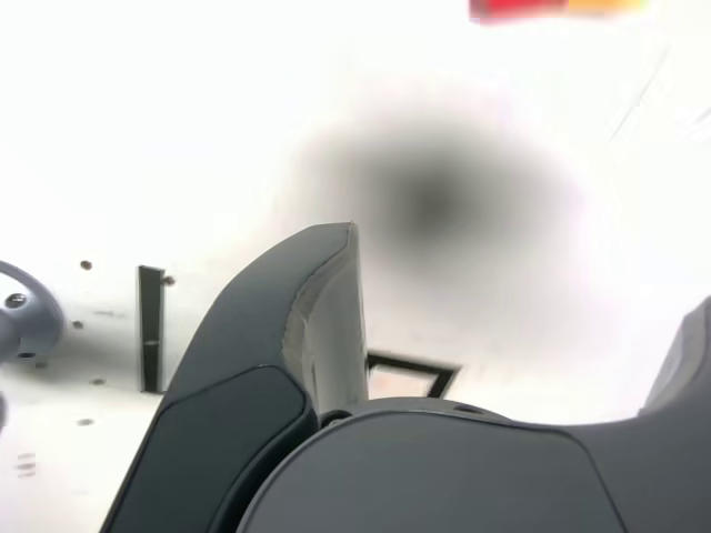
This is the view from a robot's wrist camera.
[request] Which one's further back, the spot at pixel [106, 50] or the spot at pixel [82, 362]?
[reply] the spot at pixel [82, 362]
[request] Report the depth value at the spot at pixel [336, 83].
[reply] about 11 inches
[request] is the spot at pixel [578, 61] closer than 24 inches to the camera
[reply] yes
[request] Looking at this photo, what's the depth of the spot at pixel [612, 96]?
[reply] about 11 inches
